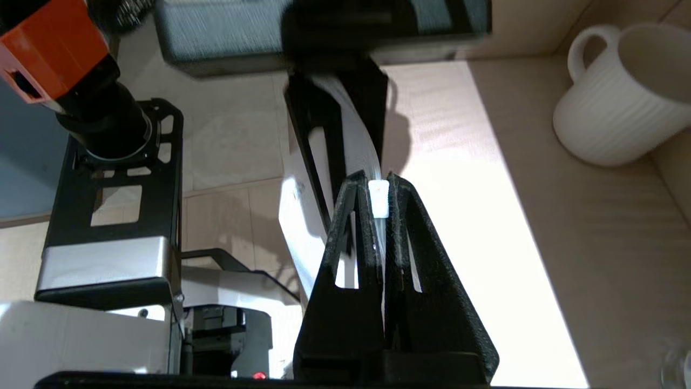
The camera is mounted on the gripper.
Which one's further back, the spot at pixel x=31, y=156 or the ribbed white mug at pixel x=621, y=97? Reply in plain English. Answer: The spot at pixel x=31, y=156, it's more distant.
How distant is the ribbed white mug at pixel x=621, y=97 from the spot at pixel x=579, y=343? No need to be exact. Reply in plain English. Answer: Estimated: 20 cm.
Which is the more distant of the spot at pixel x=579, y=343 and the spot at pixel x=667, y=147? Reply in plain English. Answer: The spot at pixel x=667, y=147 is further away.
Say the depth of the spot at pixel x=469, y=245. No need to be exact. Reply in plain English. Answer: Roughly 30 cm from the viewpoint.
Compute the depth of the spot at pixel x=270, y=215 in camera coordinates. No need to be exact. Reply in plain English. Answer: It's roughly 115 cm from the lens.
